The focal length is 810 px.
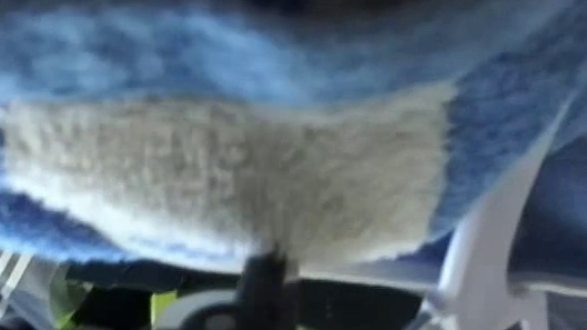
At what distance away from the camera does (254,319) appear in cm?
11.9

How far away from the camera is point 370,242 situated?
0.477 feet

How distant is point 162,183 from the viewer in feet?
0.427

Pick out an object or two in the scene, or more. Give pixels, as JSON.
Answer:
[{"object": "pale lilac hanger", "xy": [487, 265]}]

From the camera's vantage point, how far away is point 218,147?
130mm

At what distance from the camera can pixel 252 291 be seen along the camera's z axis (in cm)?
12.9

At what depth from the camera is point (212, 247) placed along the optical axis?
0.139 meters

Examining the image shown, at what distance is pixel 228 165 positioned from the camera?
132 millimetres

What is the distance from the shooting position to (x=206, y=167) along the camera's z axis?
13.1cm
